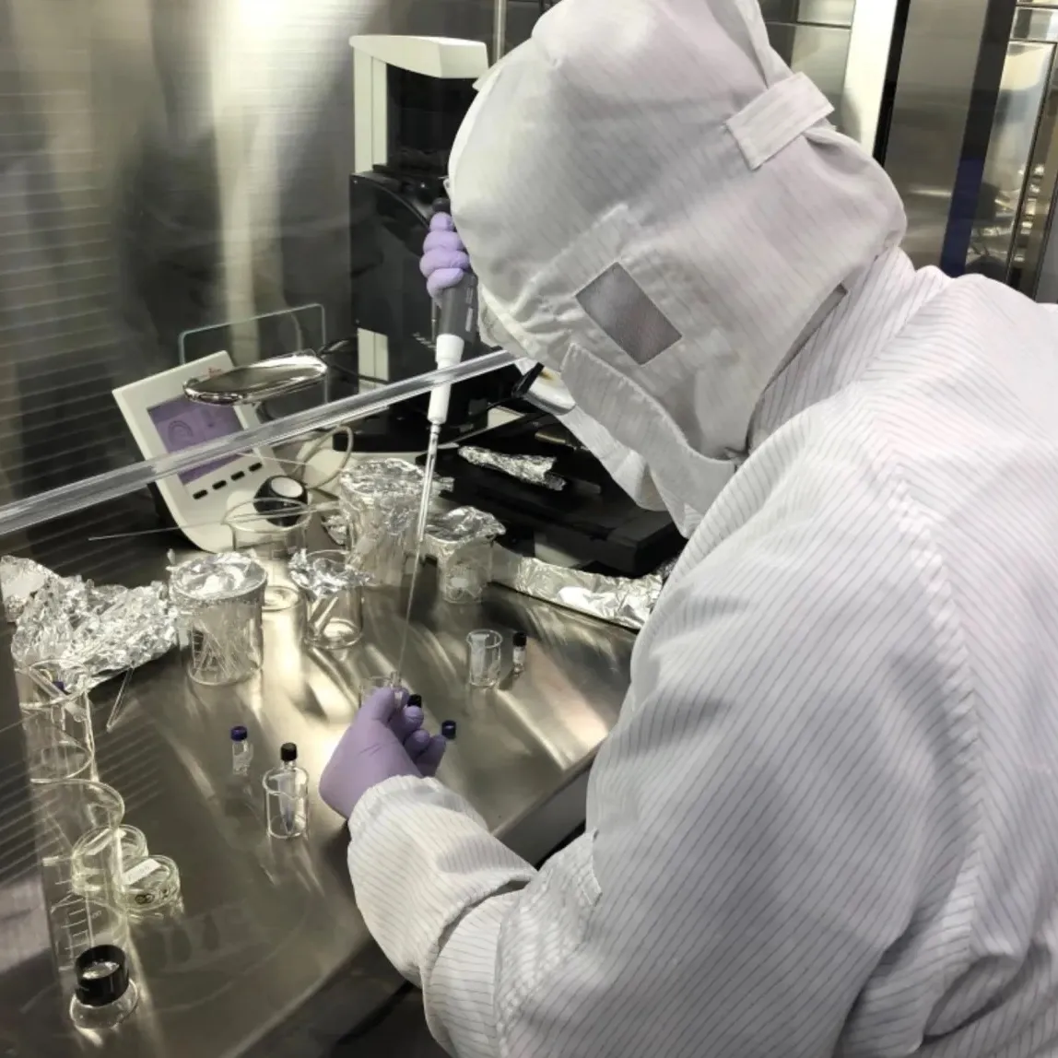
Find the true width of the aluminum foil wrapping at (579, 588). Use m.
Something like 0.032 m.
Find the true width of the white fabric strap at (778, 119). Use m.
Something like 0.030 m.
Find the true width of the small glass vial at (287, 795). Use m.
Something like 0.029 m.
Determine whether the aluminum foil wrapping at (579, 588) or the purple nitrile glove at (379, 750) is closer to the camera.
Should be the purple nitrile glove.
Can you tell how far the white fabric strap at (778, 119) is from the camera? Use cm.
I'd estimate 88.4 cm.
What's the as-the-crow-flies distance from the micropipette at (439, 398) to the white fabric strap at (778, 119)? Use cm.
Straight line: 49.4 cm.
